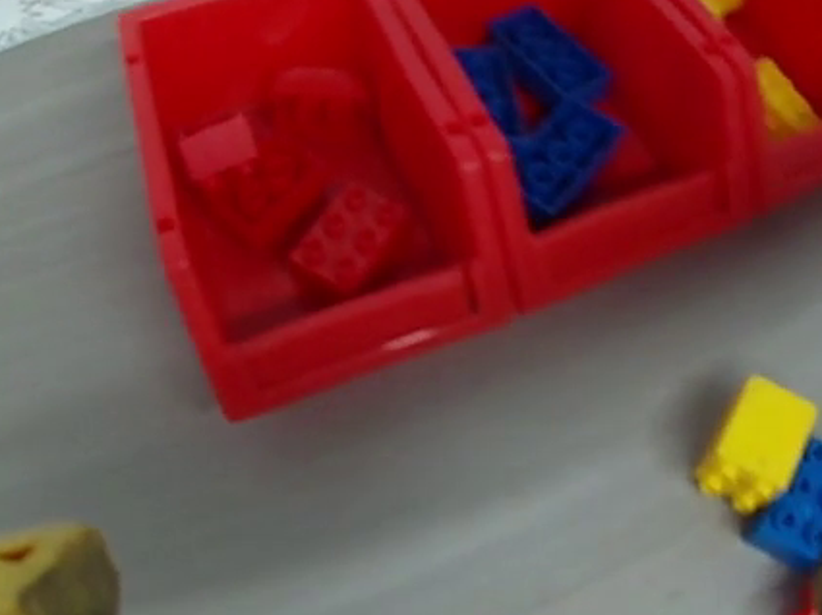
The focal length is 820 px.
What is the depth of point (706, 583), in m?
0.28
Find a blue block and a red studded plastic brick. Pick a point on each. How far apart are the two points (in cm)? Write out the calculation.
Blue block: at (554, 64), depth ~ 40.5 cm
Red studded plastic brick: at (345, 252), depth ~ 33.8 cm
Difference in the image plane ~ 13.2 cm
Depth difference = 40.5 - 33.8 = 6.7 cm
Distance = sqrt(difference in the image plane**2 + depth difference**2) = sqrt(13.2**2 + 6.7**2) = 14.8 cm
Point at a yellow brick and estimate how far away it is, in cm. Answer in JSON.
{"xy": [747, 465], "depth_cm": 27.5}
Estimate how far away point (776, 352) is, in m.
0.34
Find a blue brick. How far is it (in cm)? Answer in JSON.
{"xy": [790, 530], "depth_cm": 26.7}
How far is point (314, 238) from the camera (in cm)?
33.7
